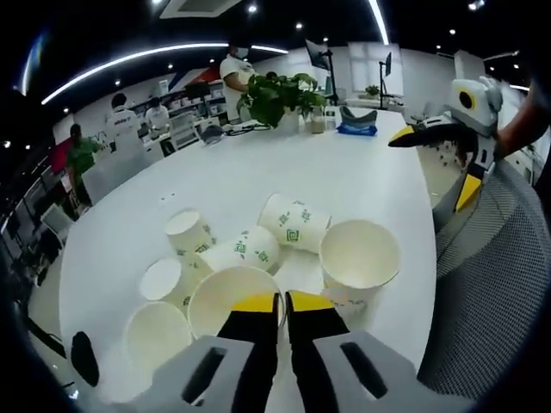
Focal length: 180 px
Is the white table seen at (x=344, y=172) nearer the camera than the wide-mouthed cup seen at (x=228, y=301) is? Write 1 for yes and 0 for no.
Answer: 0
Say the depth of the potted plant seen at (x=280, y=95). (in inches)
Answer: 24.9 inches.
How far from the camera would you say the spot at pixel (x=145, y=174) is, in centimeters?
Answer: 72.5 centimeters.
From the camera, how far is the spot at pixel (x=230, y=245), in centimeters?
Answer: 18.6 centimeters.
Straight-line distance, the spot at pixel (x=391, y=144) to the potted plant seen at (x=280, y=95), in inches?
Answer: 22.0 inches.
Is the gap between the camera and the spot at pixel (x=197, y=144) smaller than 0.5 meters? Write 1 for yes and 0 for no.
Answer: 0
